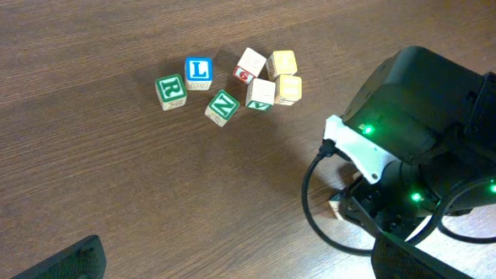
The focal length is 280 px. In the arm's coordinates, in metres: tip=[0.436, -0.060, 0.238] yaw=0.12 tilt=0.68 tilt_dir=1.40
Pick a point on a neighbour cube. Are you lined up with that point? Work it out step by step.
Neighbour cube: at (223, 105)
Spot straight below the gripper: (191, 217)
Error right in the picture: about 0.031 m
Error up in the picture: about 0.134 m
Picture right, in the arm's axes = (cos(yaw), sin(yaw)) = (cos(0.12), sin(0.12)) = (0.993, 0.120)
Picture up, in the arm's axes = (-sin(yaw), cos(yaw)) = (-0.120, 0.993)
Move = error right * picture right + error up * picture up = 0.031 * (0.993, 0.120) + 0.134 * (-0.120, 0.993) = (0.015, 0.137) m
Target = tip + move = (0.436, -0.060) + (0.015, 0.137) = (0.451, 0.077) m
Length of the move = sqrt(0.015^2 + 0.137^2) = 0.138 m
Lined up (within 0.02 m)? 0.138 >= 0.02, so no
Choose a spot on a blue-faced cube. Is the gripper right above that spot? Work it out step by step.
Blue-faced cube: at (199, 70)
Spot straight below the gripper: (191, 217)
Error right in the picture: about -0.001 m
Error up in the picture: about 0.175 m
Picture right, in the arm's axes = (cos(yaw), sin(yaw)) = (cos(0.12), sin(0.12)) = (0.993, 0.120)
Picture up, in the arm's axes = (-sin(yaw), cos(yaw)) = (-0.120, 0.993)
Move = error right * picture right + error up * picture up = -0.001 * (0.993, 0.120) + 0.175 * (-0.120, 0.993) = (-0.022, 0.174) m
Target = tip + move = (0.436, -0.060) + (-0.022, 0.174) = (0.414, 0.114) m
Length of the move = sqrt((-0.022)^2 + 0.174^2) = 0.175 m
Lined up (within 0.02 m)? 0.175 >= 0.02, so no
